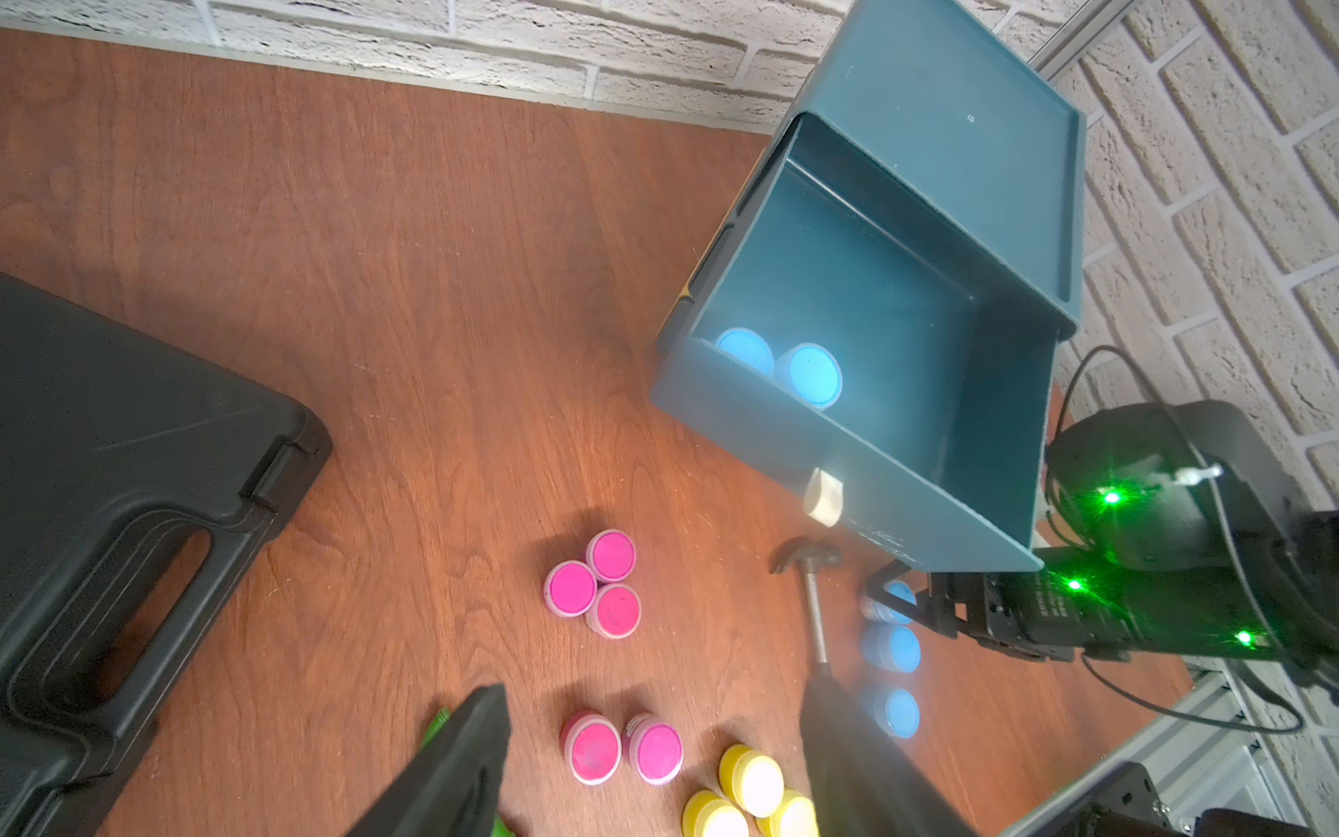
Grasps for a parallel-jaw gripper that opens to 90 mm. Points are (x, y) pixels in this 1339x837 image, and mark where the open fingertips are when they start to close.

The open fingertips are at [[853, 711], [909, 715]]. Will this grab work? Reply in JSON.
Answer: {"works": true}

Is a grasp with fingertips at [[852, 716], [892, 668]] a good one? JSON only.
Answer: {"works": false, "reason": "blocked"}

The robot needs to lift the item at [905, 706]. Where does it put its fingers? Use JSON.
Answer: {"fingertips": [[856, 693], [897, 743]]}

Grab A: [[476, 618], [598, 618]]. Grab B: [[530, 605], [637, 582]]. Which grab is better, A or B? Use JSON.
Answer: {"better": "B", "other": "finger_hits_object"}

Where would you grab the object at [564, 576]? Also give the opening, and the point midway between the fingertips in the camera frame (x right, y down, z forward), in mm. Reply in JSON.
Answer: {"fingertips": [[579, 525], [596, 656]], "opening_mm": 84, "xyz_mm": [-51, 105, 333]}

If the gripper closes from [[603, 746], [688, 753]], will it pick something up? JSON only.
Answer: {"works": false, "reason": "blocked"}

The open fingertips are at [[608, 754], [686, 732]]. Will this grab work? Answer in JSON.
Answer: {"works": false, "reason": "blocked"}

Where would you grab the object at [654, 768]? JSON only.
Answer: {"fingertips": [[640, 794], [656, 695]]}

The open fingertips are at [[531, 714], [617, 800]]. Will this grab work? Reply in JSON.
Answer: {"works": true}

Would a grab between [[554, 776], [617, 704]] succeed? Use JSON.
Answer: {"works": true}

